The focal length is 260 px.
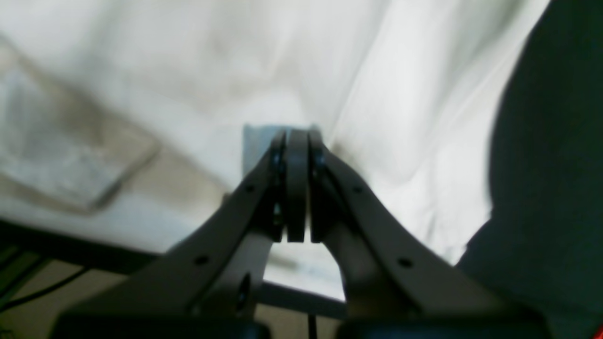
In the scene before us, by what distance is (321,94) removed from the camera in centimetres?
12.8

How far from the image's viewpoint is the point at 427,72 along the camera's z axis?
127 mm

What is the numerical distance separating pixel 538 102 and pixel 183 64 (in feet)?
0.596

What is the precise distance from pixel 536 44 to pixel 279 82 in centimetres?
12.8

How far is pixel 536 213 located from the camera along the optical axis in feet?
0.507

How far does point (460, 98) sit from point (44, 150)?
0.217 meters

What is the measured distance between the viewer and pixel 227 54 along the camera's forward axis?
4.79 inches

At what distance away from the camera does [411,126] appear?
0.443 ft

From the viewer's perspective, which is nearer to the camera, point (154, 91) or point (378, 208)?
point (378, 208)

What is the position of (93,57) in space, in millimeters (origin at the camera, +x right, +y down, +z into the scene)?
(-98, -53, 120)

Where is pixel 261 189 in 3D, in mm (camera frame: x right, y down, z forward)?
(-13, 6, 82)

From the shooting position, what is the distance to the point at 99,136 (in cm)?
13.1

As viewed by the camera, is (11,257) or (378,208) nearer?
(378,208)

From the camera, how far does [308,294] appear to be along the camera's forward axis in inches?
6.51

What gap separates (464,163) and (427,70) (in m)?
0.056

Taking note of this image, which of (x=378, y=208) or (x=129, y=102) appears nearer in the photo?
(x=378, y=208)

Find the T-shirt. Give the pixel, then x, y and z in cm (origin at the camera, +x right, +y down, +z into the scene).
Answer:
[188, 71], at (-5.4, -4.7, 12.3)

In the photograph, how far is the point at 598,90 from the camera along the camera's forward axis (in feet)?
0.438
